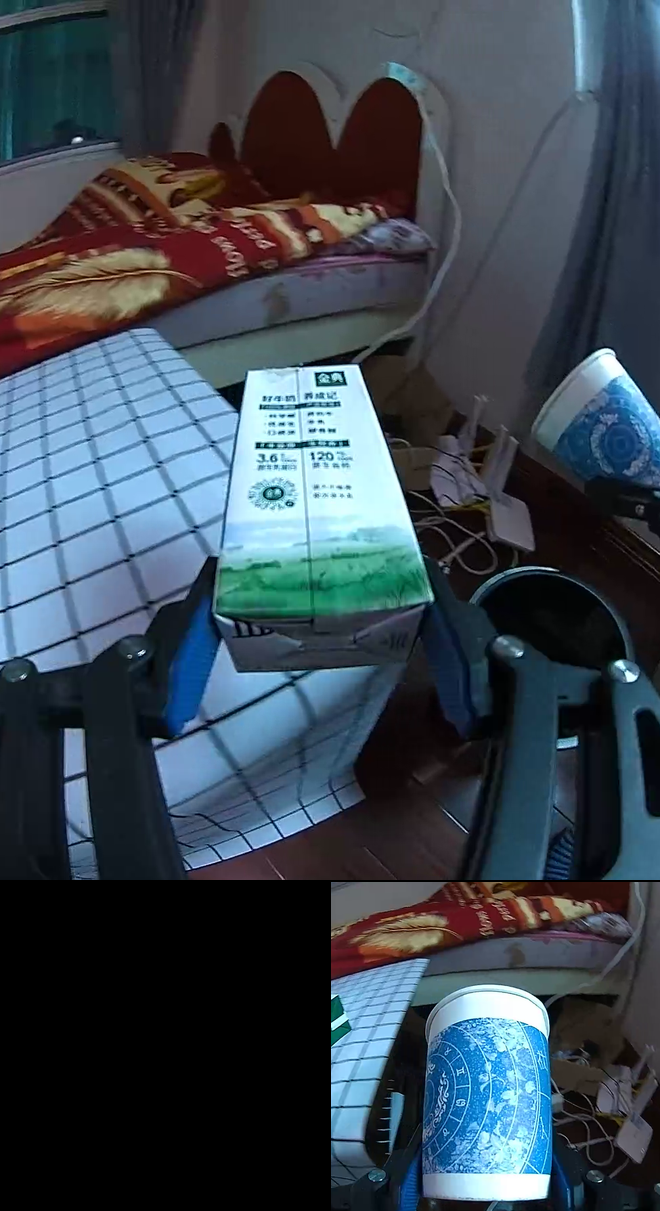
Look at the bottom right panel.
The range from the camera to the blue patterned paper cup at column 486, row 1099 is 8.0 centimetres.
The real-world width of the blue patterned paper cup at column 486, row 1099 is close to 5.0 centimetres.
